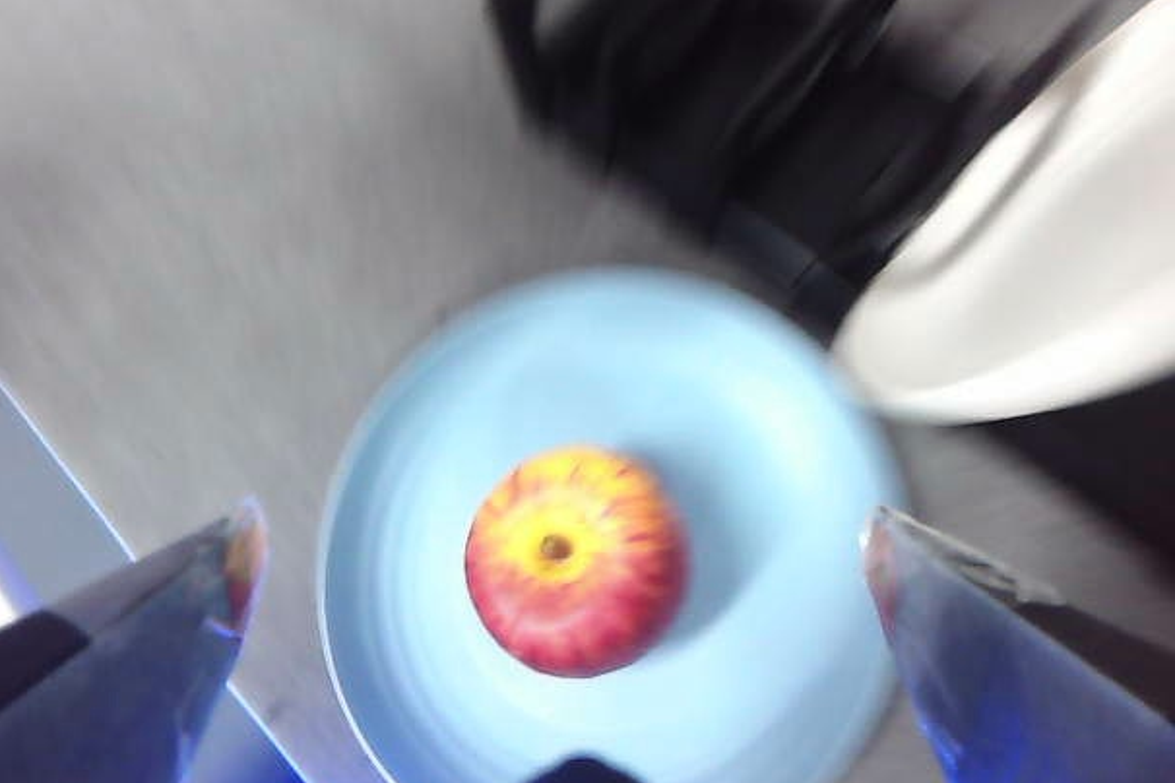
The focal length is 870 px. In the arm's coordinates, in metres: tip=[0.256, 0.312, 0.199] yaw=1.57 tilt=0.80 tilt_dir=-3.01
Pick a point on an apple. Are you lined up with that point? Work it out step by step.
Apple: at (574, 555)
Where the gripper would land if lowered vertically: (619, 631)
Error right in the picture ≈ -0.012 m
Error up in the picture ≈ 0.020 m
Picture right, in the arm's axes = (cos(yaw), sin(yaw)) = (cos(1.57), sin(1.57)) = (0.001, 1.000)
Picture up, in the arm's axes = (-sin(yaw), cos(yaw)) = (-1.000, 0.001)
Move = error right × picture right + error up × picture up = -0.012 × (0.001, 1.000) + 0.020 × (-1.000, 0.001) = (-0.020, -0.012) m
New position = tip + move = (0.256, 0.312) + (-0.020, -0.012) = (0.236, 0.300) m
Length of the move = √((-0.020)² + (-0.012)²) = 0.023 m
Lined up (within 0.02 m)? 0.023 ≥ 0.02, so no
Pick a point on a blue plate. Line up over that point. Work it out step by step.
Blue plate: at (755, 704)
Where the gripper would land if lowered vertically: (619, 631)
Error right in the picture ≈ 0.040 m
Error up in the picture ≈ -0.014 m
Picture right, in the arm's axes = (cos(yaw), sin(yaw)) = (cos(1.57), sin(1.57)) = (0.001, 1.000)
Picture up, in the arm's axes = (-sin(yaw), cos(yaw)) = (-1.000, 0.001)
Move = error right × picture right + error up × picture up = 0.040 × (0.001, 1.000) + (-0.014) × (-1.000, 0.001) = (0.014, 0.040) m
New position = tip + move = (0.256, 0.312) + (0.014, 0.040) = (0.270, 0.352) m
Length of the move = √(0.014² + 0.040²) = 0.042 m
Lined up before the move (within 0.02 m)? 0.042 ≥ 0.02, so no
